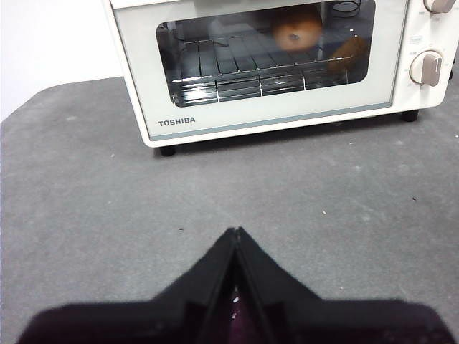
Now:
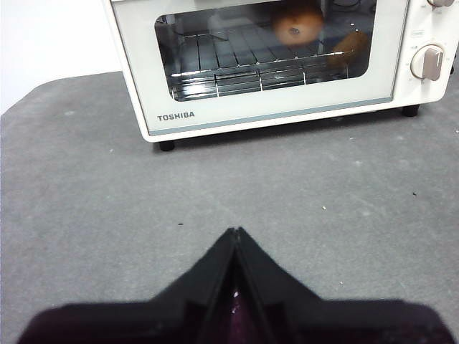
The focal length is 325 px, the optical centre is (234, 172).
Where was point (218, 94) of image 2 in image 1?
[218, 100]
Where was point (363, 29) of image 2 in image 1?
[363, 35]
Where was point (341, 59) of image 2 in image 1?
[341, 65]
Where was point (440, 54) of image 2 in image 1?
[439, 59]
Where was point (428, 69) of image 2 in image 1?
[427, 74]
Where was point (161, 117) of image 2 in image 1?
[161, 122]
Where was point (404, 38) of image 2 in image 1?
[402, 44]
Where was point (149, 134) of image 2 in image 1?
[150, 139]
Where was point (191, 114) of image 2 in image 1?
[192, 119]
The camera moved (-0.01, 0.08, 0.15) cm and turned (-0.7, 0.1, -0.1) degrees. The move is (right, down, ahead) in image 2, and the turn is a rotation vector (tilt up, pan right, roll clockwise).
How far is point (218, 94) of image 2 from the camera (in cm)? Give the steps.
Match in image 1: (218, 100)
Lens distortion: small
With the camera's turn undone = (218, 100) rotated by (0.7, -0.1, 0.1) degrees = (218, 96)
Disparity in y = 96 − 94 = 2 px, too small to triangulate
Depth by eye ≈ 36.7 cm
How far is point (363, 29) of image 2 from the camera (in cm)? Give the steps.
Match in image 1: (363, 35)
Lens distortion: small
With the camera's turn undone = (363, 35) rotated by (0.7, -0.1, 0.1) degrees = (363, 31)
Disparity in y = 31 − 29 = 2 px, too small to triangulate
Depth by eye ≈ 34.2 cm
